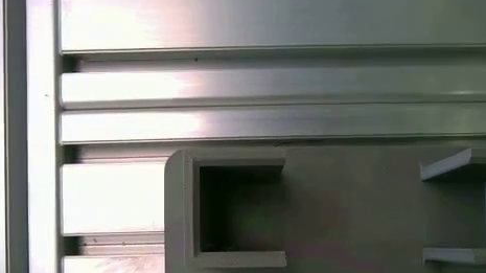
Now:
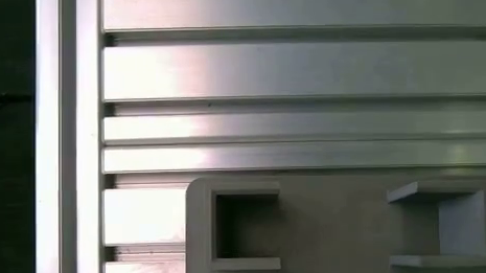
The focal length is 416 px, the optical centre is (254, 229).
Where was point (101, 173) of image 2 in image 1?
[59, 143]
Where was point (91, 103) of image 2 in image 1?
[45, 54]
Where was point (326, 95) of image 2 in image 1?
[343, 45]
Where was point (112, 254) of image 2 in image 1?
[75, 246]
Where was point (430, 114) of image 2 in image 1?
[473, 70]
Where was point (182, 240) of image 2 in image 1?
[160, 228]
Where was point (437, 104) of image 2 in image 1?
[483, 57]
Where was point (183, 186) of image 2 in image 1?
[162, 160]
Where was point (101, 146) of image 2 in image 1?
[59, 110]
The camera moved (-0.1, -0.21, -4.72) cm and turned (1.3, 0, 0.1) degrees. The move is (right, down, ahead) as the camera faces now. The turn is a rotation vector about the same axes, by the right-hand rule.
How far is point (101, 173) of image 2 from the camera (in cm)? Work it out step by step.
Same point in image 1: (59, 143)
Lens distortion: small
Corrected for the turn = (59, 143) rotated by (-1.3, 0, -0.1) degrees = (60, 153)
Parallax in x = 60 - 101 = -41 px
Pixels from centre = 60 - 254 = -194 px
Depth = (focal length * move right - pixels from centre * move ahead) / parallax = (416 * (-0.1) - (-194) * (-4.72)) / (-41) = (-41.6 - 915.68) / (-41) = -957.28 / (-41) = 23.3 cm
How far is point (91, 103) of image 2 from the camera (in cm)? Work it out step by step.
Same point in image 1: (45, 54)
Lens distortion: small
Corrected for the turn = (45, 54) rotated by (-1.3, 0, -0.1) degrees = (47, 65)
Parallax in x = 47 - 91 = -44 px
Pixels from centre = 47 - 254 = -207 px
Depth = (focal length * move right - pixels from centre * move ahead) / parallax = (416 * (-0.1) - (-207) * (-4.72)) / (-44) = (-41.6 - 977.04) / (-44) = -1018.64 / (-44) = 23.2 cm
